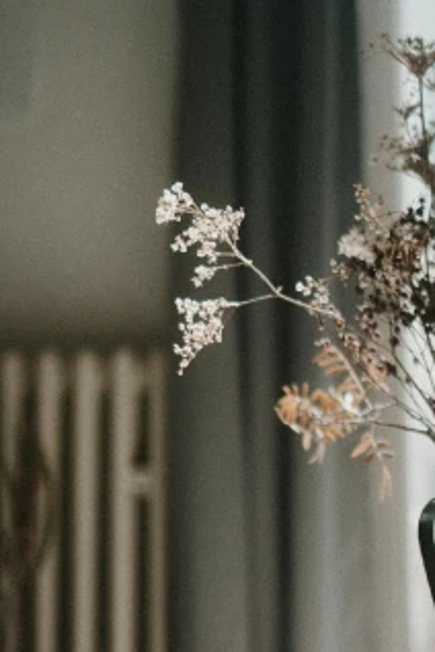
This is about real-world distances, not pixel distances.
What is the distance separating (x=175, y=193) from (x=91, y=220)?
4.18 feet

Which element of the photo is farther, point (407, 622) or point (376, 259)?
point (407, 622)

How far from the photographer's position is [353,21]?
248 cm

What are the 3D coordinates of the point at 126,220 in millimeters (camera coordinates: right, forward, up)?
(-154, 2618, 179)

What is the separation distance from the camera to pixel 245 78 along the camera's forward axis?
8.10 ft

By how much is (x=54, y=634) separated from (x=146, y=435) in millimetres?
346

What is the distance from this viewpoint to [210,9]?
251cm

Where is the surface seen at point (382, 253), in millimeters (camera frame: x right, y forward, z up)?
(134, 1245, 59)

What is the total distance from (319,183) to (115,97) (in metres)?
0.45

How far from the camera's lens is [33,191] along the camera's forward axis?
105 inches

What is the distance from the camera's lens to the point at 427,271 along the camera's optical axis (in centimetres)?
126

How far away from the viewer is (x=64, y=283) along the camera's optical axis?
2.64 metres

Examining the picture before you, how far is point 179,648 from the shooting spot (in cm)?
236

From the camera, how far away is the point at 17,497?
2475 mm

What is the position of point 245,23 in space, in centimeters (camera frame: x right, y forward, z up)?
(5, 248, 49)

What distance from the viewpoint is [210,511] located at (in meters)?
2.37

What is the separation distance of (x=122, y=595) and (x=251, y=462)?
29 cm

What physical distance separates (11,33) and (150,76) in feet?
0.87

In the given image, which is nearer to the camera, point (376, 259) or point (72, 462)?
point (376, 259)

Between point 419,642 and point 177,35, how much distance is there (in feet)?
3.54
